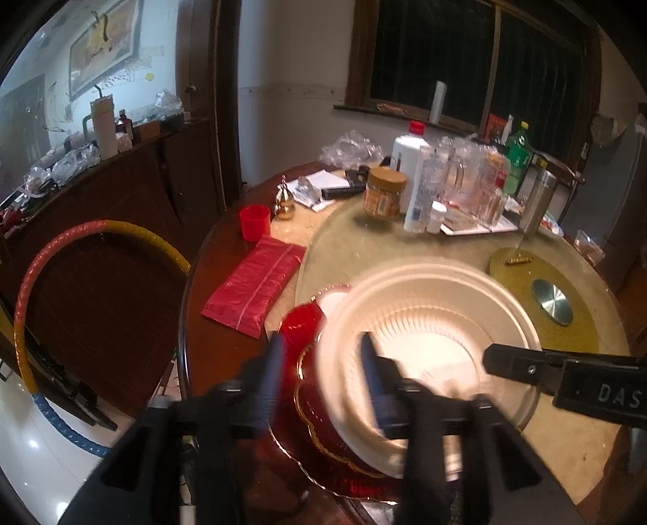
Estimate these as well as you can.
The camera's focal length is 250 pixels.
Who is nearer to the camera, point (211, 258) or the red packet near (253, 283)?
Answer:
The red packet near (253, 283) is closer to the camera.
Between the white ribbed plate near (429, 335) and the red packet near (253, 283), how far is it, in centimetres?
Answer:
About 23.1 centimetres.
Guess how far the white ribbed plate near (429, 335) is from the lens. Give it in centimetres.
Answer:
Looks like 16.4 centimetres.
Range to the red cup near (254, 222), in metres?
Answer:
Its depth is about 0.394 metres.
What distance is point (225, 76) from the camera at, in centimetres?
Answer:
106.7 centimetres or so.
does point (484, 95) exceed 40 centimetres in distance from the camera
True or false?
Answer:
true
